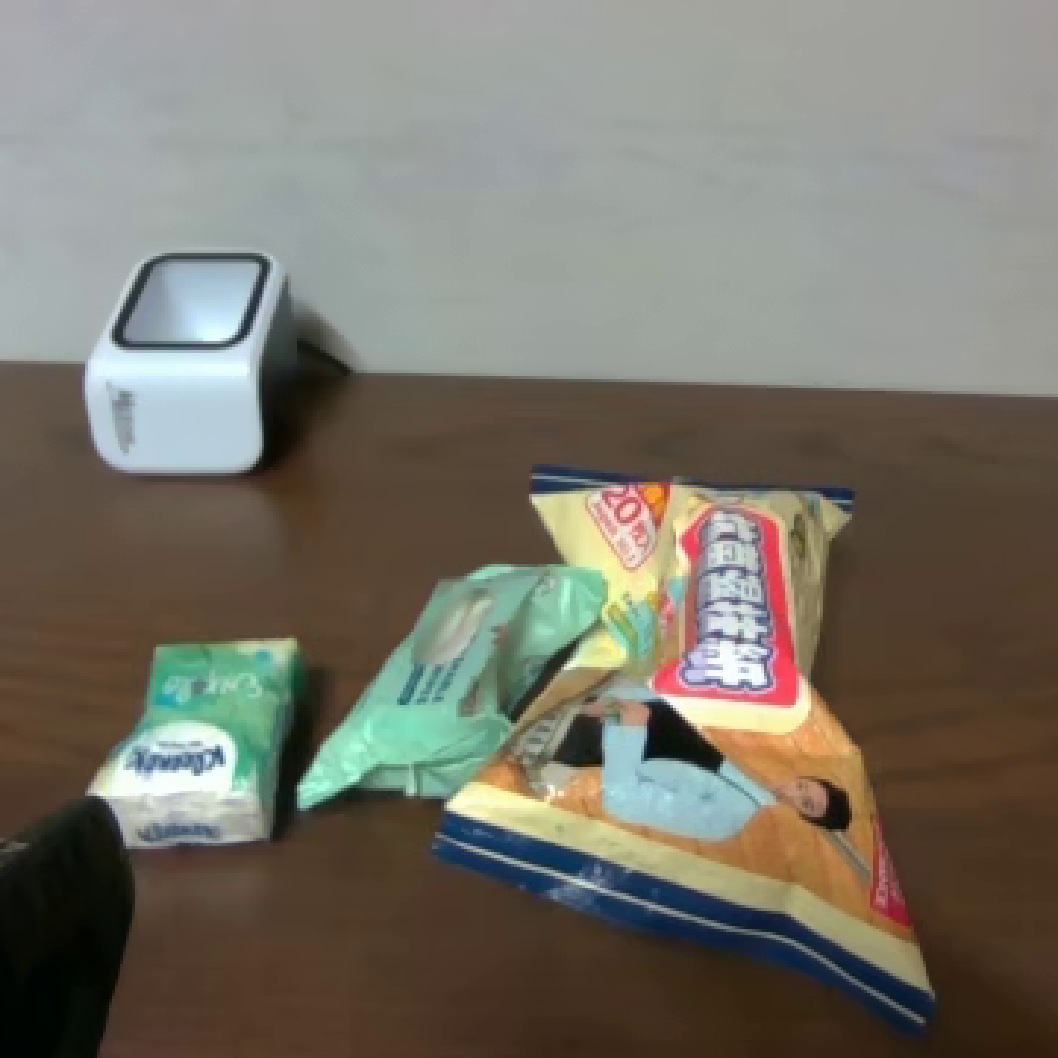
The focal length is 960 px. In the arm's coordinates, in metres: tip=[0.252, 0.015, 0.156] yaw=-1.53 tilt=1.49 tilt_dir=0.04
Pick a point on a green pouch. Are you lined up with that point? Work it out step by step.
Green pouch: pixel (445, 692)
Where the gripper would land, going straight down: below the picture
Error right in the picture ≈ -0.048 m
Error up in the picture ≈ 0.176 m
Picture right, in the arm's axes = (cos(yaw), sin(yaw)) = (cos(-1.53), sin(-1.53)) = (0.041, -0.999)
Picture up, in the arm's axes = (-sin(yaw), cos(yaw)) = (0.999, 0.041)
Move = error right × picture right + error up × picture up = -0.048 × (0.041, -0.999) + 0.176 × (0.999, 0.041) = (0.174, 0.055) m
Target = tip + move = (0.252, 0.015) + (0.174, 0.055) = (0.426, 0.070) m
Distance to move = √(0.174² + 0.055²) = 0.182 m
Lined up (within 0.02 m)? 0.182 ≥ 0.02, so no
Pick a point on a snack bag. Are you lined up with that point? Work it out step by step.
Snack bag: pixel (703, 736)
Where the gripper would land, going straight down: below the picture
Error right in the picture ≈ 0.032 m
Error up in the picture ≈ 0.150 m
Picture right, in the arm's axes = (cos(yaw), sin(yaw)) = (cos(-1.53), sin(-1.53)) = (0.041, -0.999)
Picture up, in the arm's axes = (-sin(yaw), cos(yaw)) = (0.999, 0.041)
Move = error right × picture right + error up × picture up = 0.032 × (0.041, -0.999) + 0.150 × (0.999, 0.041) = (0.151, -0.026) m
Target = tip + move = (0.252, 0.015) + (0.151, -0.026) = (0.403, -0.011) m
Distance to move = √(0.151² + (-0.026)²) = 0.153 m
Lined up (within 0.02 m)? 0.153 ≥ 0.02, so no
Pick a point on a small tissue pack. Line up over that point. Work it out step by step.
Small tissue pack: pixel (207, 750)
Where the gripper would land, going straight down: below the picture
Error right in the picture ≈ -0.118 m
Error up in the picture ≈ 0.153 m
Picture right, in the arm's axes = (cos(yaw), sin(yaw)) = (cos(-1.53), sin(-1.53)) = (0.041, -0.999)
Picture up, in the arm's axes = (-sin(yaw), cos(yaw)) = (0.999, 0.041)
Move = error right × picture right + error up × picture up = -0.118 × (0.041, -0.999) + 0.153 × (0.999, 0.041) = (0.148, 0.124) m
Target = tip + move = (0.252, 0.015) + (0.148, 0.124) = (0.400, 0.139) m
Distance to move = √(0.148² + 0.124²) = 0.193 m
Already lined up (within 0.02 m)? 0.193 ≥ 0.02, so no
